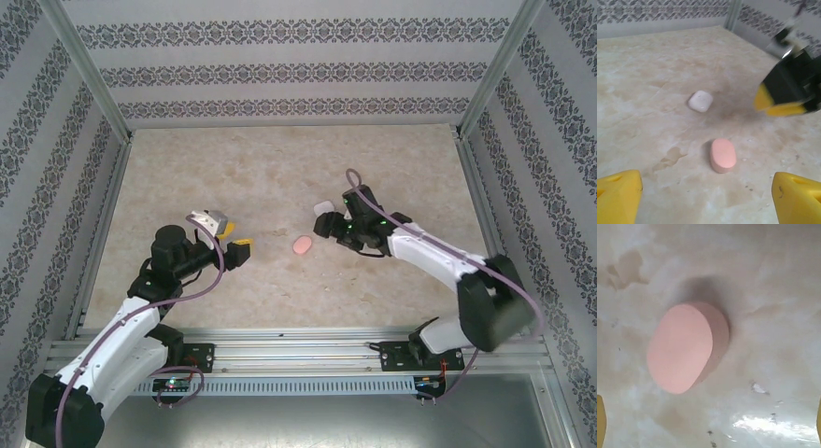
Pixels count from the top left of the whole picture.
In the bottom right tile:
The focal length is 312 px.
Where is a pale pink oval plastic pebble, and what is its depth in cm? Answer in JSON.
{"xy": [688, 347], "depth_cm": 17.8}
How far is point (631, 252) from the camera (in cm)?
23.1
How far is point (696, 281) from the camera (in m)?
0.201
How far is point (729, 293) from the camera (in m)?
0.189
